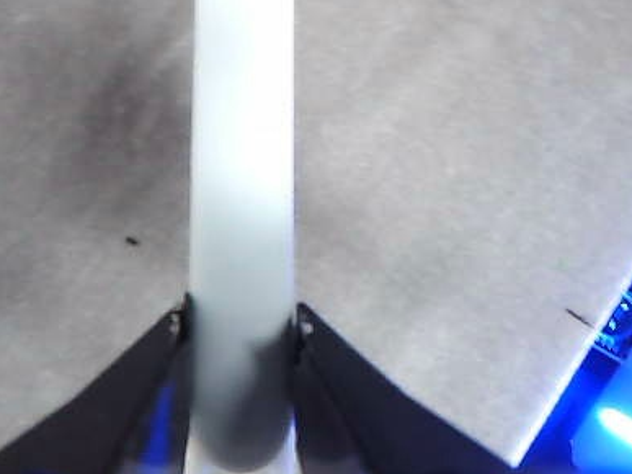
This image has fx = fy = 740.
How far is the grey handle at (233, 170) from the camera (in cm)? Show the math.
Real span ≈ 1.6 cm
Edge pixels: (191, 170), (292, 171)
Span in pixels = √((292 - 191)² + (171 - 170)²) = 101 px
Depth = focal length · real span / span in pixels = 740 · 1.6 / 101 = 11.7 cm
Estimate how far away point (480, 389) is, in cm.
24.9
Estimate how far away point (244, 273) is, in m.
0.118
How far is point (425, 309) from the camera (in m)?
0.256
